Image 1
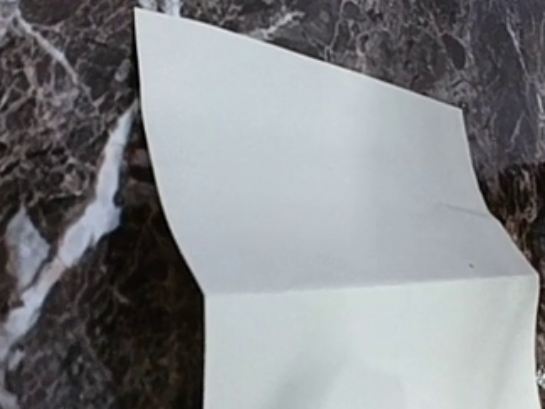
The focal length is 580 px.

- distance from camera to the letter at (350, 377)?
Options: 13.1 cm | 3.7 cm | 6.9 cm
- 13.1 cm
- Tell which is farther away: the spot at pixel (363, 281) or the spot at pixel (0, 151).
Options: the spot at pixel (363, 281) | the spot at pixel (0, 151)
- the spot at pixel (363, 281)
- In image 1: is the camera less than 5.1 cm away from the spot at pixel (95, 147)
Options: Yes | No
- No
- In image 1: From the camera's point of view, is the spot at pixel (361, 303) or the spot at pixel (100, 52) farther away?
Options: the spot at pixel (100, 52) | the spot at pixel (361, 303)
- the spot at pixel (361, 303)
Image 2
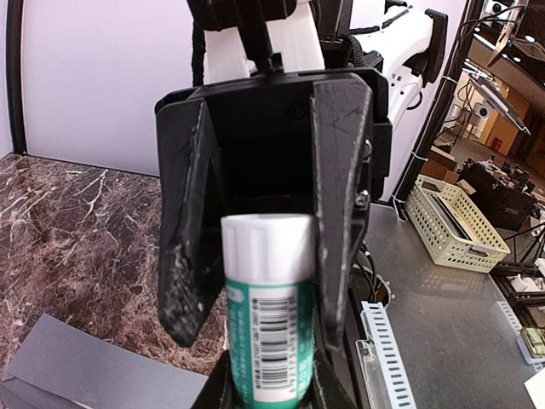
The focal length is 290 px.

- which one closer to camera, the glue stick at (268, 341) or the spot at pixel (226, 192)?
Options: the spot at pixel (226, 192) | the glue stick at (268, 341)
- the glue stick at (268, 341)
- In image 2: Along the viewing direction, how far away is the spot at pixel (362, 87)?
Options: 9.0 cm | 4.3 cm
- 9.0 cm
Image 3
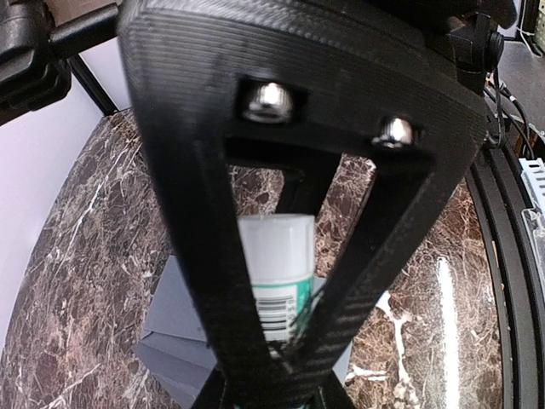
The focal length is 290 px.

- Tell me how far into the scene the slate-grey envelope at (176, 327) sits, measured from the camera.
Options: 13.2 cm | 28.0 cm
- 28.0 cm
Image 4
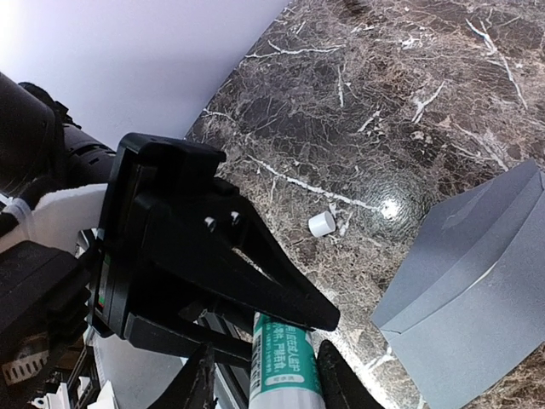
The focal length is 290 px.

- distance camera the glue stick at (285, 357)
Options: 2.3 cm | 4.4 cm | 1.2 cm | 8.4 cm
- 8.4 cm
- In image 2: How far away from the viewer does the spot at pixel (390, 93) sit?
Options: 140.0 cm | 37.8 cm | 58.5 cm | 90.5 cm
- 37.8 cm
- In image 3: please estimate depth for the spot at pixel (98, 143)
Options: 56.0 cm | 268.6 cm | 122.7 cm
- 56.0 cm
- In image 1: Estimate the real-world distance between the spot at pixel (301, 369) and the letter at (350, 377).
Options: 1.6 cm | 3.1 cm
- 1.6 cm
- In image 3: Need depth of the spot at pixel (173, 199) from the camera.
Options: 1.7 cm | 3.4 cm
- 3.4 cm
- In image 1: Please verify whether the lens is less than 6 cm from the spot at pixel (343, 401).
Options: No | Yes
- No
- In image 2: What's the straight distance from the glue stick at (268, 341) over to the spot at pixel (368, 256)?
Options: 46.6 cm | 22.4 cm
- 46.6 cm
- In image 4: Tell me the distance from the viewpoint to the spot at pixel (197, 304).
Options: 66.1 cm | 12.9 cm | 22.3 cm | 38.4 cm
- 12.9 cm
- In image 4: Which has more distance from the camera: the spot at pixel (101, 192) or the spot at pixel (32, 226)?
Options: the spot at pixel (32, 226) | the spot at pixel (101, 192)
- the spot at pixel (101, 192)
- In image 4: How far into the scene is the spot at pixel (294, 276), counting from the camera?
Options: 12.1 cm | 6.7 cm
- 12.1 cm
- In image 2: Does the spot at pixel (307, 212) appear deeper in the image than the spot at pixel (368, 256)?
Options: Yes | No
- No
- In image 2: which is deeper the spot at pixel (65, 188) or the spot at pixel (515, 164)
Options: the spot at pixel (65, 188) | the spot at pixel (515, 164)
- the spot at pixel (515, 164)
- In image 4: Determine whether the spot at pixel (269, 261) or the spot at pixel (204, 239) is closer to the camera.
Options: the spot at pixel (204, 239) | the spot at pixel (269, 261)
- the spot at pixel (204, 239)
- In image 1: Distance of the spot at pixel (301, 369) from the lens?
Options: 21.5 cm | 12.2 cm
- 12.2 cm
